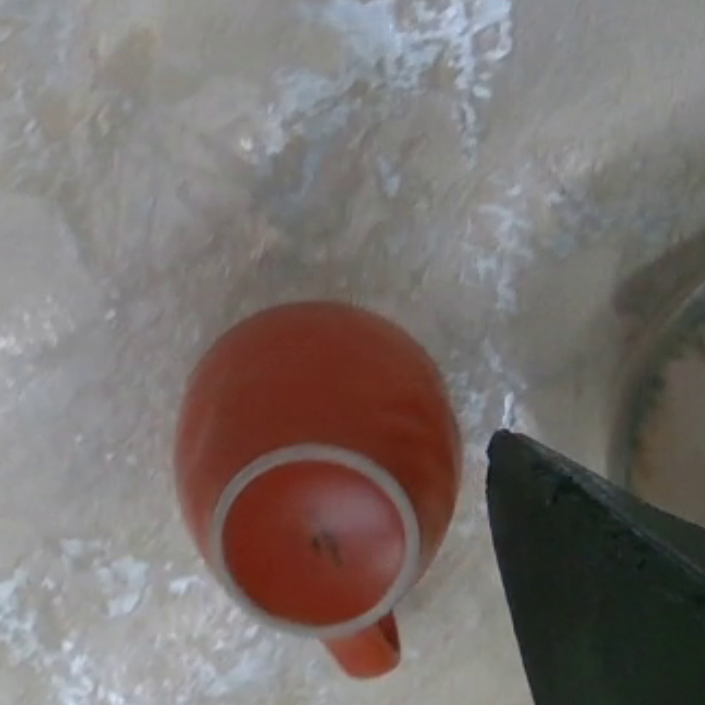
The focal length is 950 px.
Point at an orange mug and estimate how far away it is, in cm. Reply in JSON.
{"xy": [314, 427], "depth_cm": 17.0}
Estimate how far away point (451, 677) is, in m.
0.23
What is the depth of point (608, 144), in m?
0.20
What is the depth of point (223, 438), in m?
0.18
